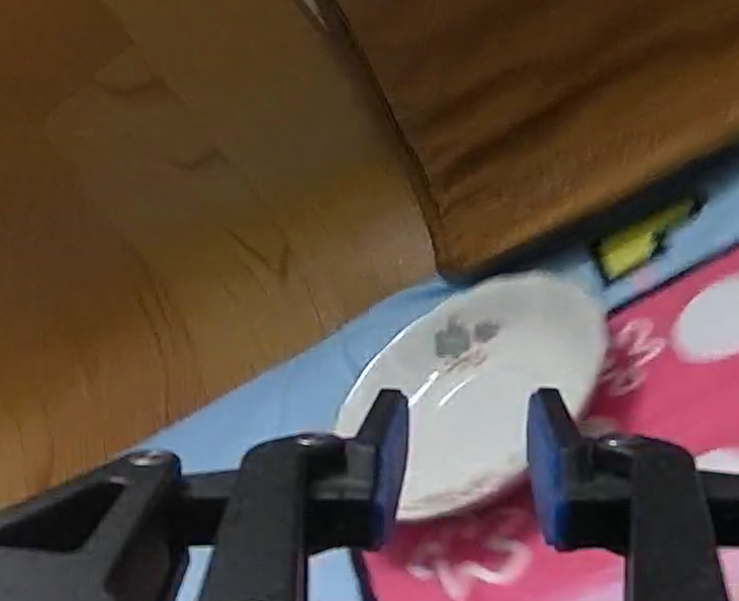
Looking at point [466, 181] and point [505, 437], the one further back is point [466, 181].
Looking at point [241, 291] and point [738, 229], the one further back is point [241, 291].
Looking at point [416, 245] and point [733, 150], the one further back is point [416, 245].
Measured from the camera, point [456, 572] is 22.6 cm away.
Going straight from point [416, 245] to point [505, 437] covers 18.9 cm.
